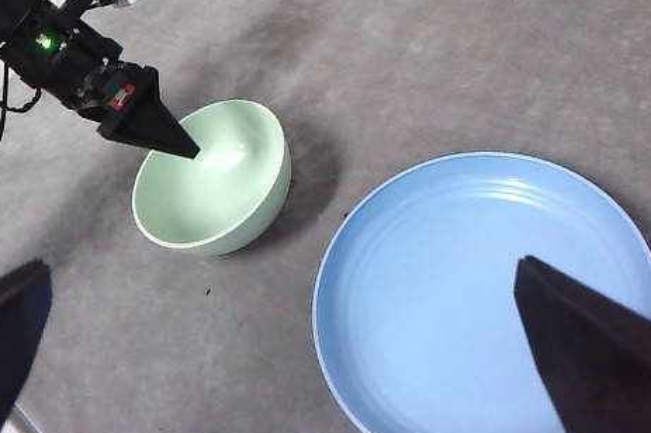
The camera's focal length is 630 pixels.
Operator: Give the two-axis move, ignoring depth, that centers the gripper on the blue plate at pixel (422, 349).
Robot: Right 8.4 cm; down 19.3 cm.
Operator: distance from fingertips to the green bowl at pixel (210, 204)?
Robot: 41.3 cm.
Operator: How far is the blue plate beyond where the jaws currently end, along the gripper axis?
Robot: 20.5 cm.
